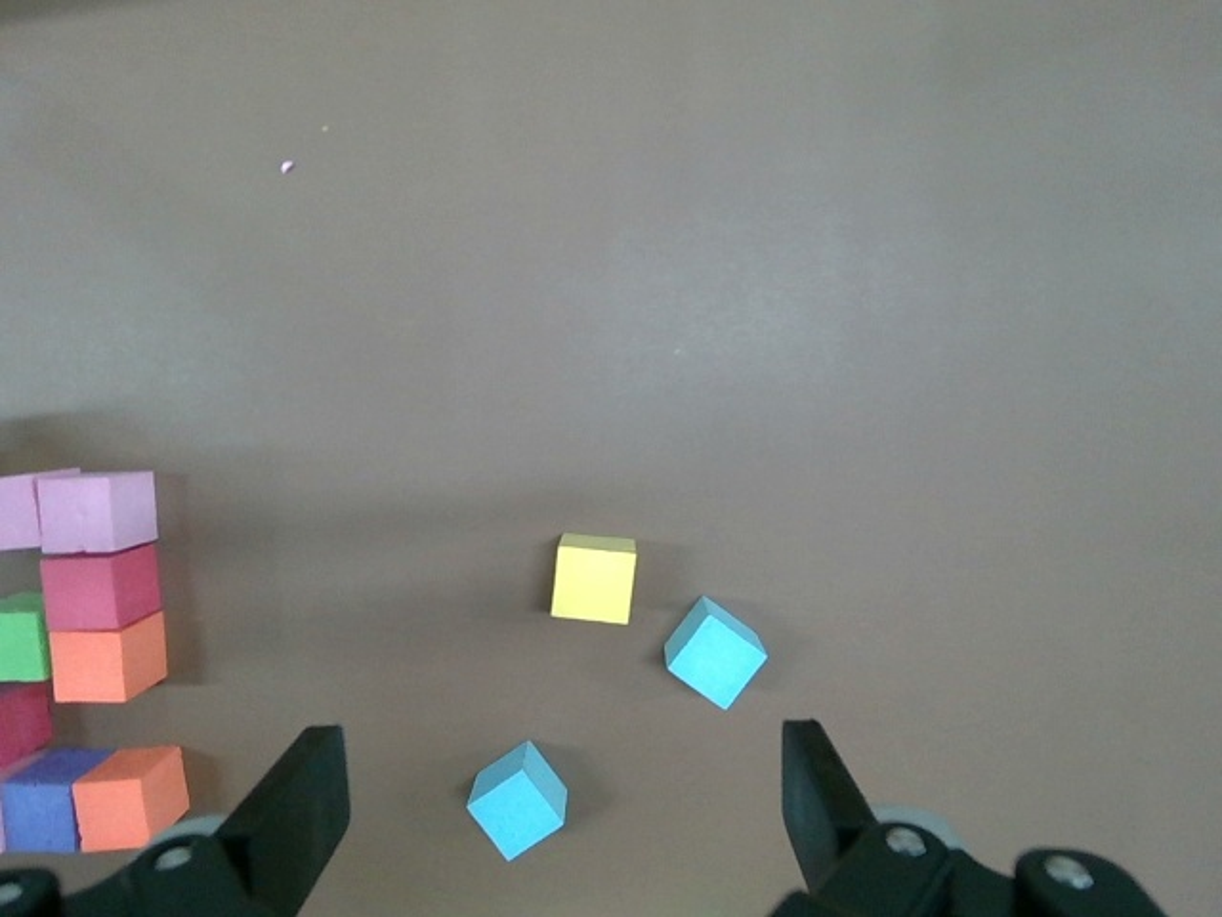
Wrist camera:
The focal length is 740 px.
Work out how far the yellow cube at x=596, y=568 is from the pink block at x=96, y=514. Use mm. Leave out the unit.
404

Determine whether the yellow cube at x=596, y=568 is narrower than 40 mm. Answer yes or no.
no

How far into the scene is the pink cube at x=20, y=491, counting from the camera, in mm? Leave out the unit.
577

